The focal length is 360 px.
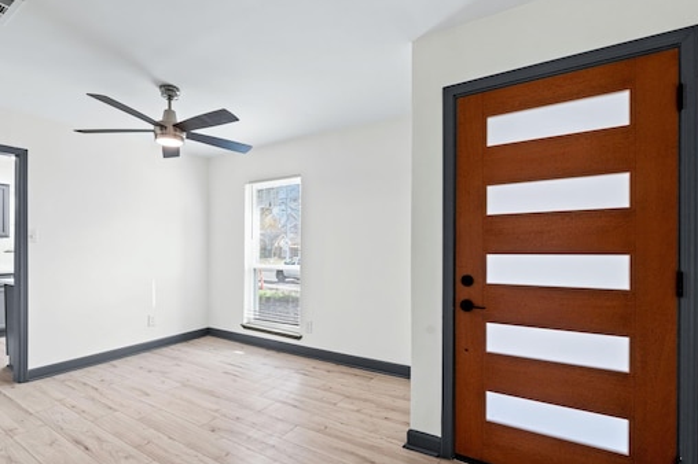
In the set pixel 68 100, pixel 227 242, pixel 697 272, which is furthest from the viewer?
pixel 227 242

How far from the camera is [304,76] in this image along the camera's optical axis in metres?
2.83

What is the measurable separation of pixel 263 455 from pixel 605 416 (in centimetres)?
190

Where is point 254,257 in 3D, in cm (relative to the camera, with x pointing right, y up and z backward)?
(-132, -36, -481)

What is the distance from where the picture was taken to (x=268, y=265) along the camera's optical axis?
15.3ft

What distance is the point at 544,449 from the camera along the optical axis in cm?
198

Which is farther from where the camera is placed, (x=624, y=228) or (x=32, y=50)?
(x=32, y=50)

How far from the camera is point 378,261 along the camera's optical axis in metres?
3.78

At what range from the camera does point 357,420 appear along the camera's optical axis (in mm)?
2631

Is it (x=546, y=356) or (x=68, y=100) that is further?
(x=68, y=100)

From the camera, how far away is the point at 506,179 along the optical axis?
2158 mm

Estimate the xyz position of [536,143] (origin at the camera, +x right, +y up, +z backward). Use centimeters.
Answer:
(102, 48, -210)

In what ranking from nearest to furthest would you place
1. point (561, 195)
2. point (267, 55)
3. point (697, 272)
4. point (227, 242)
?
point (697, 272) → point (561, 195) → point (267, 55) → point (227, 242)

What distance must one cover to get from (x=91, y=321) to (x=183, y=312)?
3.85 feet

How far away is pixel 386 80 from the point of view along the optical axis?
9.77 ft

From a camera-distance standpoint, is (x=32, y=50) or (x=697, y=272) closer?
(x=697, y=272)

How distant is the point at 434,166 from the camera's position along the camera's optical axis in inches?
92.0

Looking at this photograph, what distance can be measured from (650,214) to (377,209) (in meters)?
2.29

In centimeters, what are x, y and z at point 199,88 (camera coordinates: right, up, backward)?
(-124, 118, -291)

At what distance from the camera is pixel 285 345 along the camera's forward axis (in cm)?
431

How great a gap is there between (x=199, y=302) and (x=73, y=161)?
7.69 feet

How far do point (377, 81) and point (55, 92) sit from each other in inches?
106

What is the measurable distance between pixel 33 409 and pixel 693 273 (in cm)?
431
